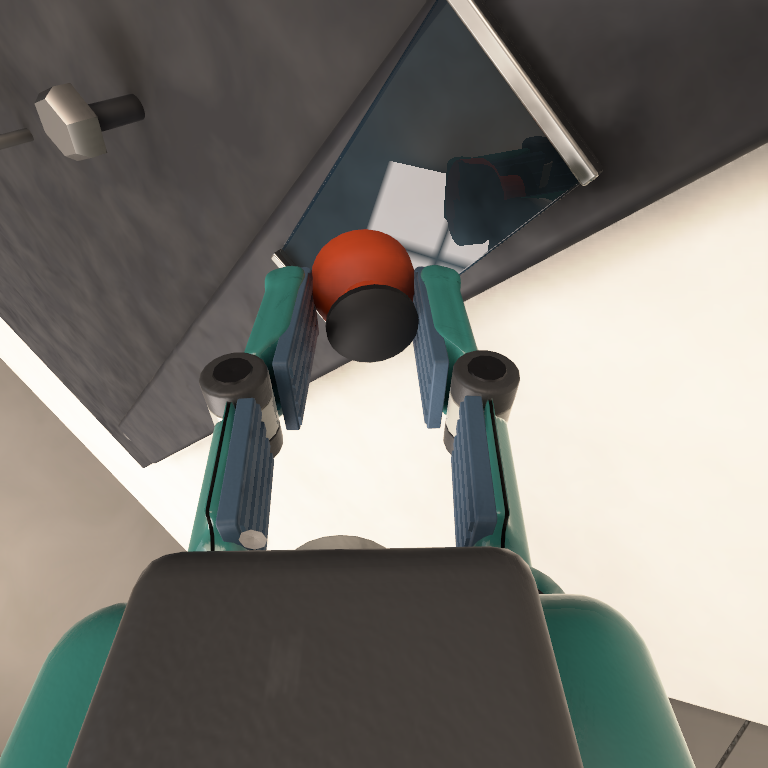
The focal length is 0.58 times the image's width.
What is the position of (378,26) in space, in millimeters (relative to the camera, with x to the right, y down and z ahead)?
(-2, -113, 147)

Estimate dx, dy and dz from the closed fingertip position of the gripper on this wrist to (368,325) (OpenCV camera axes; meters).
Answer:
(0.002, 0.001, -0.011)

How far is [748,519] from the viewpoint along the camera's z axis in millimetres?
185

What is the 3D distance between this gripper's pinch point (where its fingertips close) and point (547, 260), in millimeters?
79

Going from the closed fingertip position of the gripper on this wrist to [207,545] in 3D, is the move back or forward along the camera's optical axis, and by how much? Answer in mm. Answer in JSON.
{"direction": "back", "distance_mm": 55}

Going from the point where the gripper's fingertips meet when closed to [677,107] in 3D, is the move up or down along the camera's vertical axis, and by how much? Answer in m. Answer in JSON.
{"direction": "up", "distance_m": 0.047}

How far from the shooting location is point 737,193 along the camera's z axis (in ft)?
0.41

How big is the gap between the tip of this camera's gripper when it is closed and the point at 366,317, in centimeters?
1.4

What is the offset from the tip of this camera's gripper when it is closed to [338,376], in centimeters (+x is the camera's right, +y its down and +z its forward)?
(-2.3, 1.1, 16.1)

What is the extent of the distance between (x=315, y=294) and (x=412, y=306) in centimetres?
3.1

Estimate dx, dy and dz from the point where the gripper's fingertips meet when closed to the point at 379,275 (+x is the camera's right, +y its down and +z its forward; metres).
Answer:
(0.005, -0.014, -0.006)

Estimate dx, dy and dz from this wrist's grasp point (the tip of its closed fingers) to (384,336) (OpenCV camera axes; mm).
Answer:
(6, 3, -8)

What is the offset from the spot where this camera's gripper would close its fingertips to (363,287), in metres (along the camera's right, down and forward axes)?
(0.001, -0.009, -0.015)

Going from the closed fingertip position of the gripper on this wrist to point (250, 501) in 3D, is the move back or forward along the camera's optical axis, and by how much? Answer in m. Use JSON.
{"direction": "back", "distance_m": 0.051}

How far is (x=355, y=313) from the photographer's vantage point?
121 mm

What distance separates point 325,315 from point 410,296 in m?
0.03

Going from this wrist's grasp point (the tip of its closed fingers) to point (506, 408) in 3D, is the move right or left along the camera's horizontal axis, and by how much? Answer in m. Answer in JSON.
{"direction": "right", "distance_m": 0.033}

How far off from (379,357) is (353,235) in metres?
0.04

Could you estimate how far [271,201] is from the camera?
0.733ft

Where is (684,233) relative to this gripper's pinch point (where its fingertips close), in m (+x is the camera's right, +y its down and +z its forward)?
(0.096, -0.029, 0.004)
